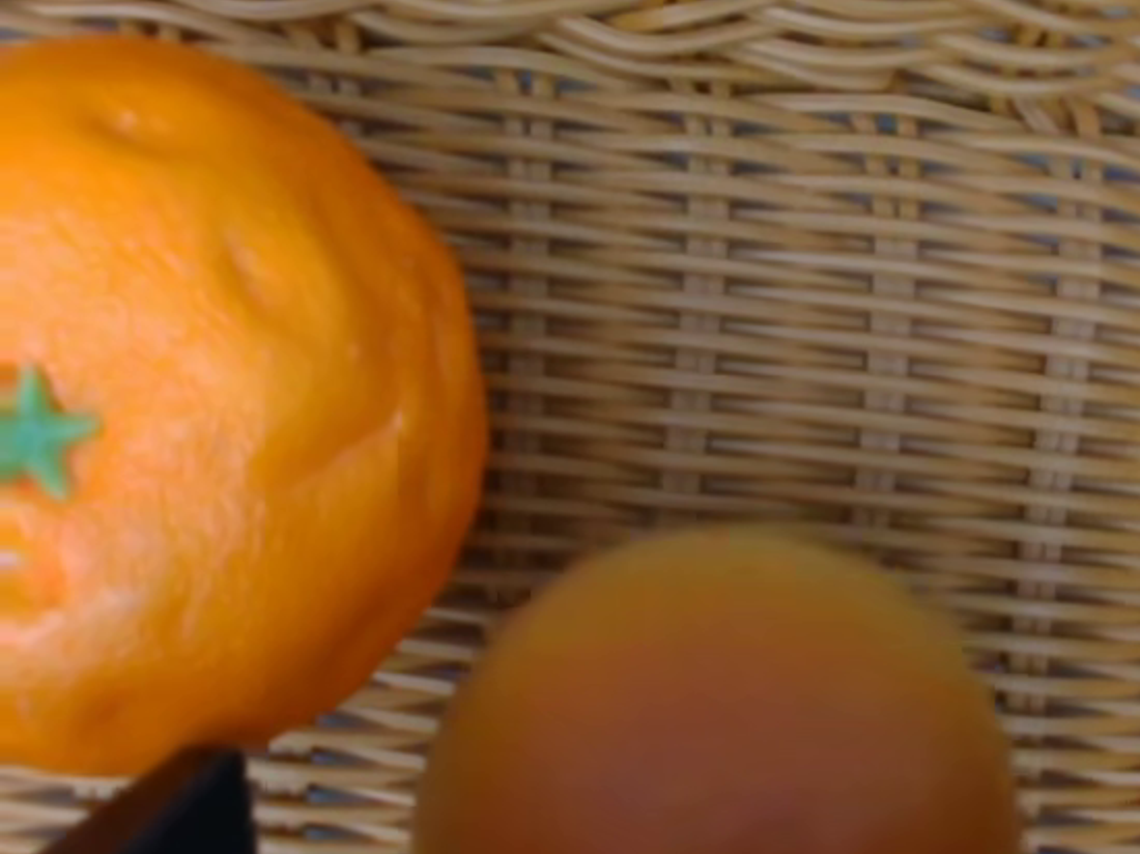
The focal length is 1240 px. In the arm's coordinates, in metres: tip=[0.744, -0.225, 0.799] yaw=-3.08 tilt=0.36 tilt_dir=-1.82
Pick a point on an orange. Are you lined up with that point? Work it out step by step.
Orange: at (241, 390)
Spot straight below the gripper: (640, 664)
Gap right in the image ≈ -0.044 m
Gap up in the image ≈ 0.040 m
Image right, in the arm's axes = (cos(yaw), sin(yaw)) = (cos(-3.08), sin(-3.08)) = (-0.998, -0.062)
Image up, in the arm's axes = (-sin(yaw), cos(yaw)) = (0.062, -0.998)
Move = gap right × image right + gap up × image up = -0.044 × (-0.998, -0.062) + 0.040 × (0.062, -0.998) = (0.046, -0.037) m
Goal = tip + move = (0.744, -0.225) + (0.046, -0.037) = (0.790, -0.262) m
Length of the move = √(0.046² + (-0.037)²) = 0.059 m
Lined up (within 0.02 m)? 0.059 ≥ 0.02, so no
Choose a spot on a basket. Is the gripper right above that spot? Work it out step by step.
Basket: at (927, 268)
Spot straight below the gripper: (640, 664)
Gap right in the image ≈ 0.043 m
Gap up in the image ≈ 0.058 m
Image right, in the arm's axes = (cos(yaw), sin(yaw)) = (cos(-3.08), sin(-3.08)) = (-0.998, -0.062)
Image up, in the arm's axes = (-sin(yaw), cos(yaw)) = (0.062, -0.998)
Move = gap right × image right + gap up × image up = 0.043 × (-0.998, -0.062) + 0.058 × (0.062, -0.998) = (-0.039, -0.061) m
Goal = tip + move = (0.744, -0.225) + (-0.039, -0.061) = (0.705, -0.286) m
Length of the move = √((-0.039)² + (-0.061)²) = 0.072 m
Lined up (within 0.02 m)? 0.072 ≥ 0.02, so no
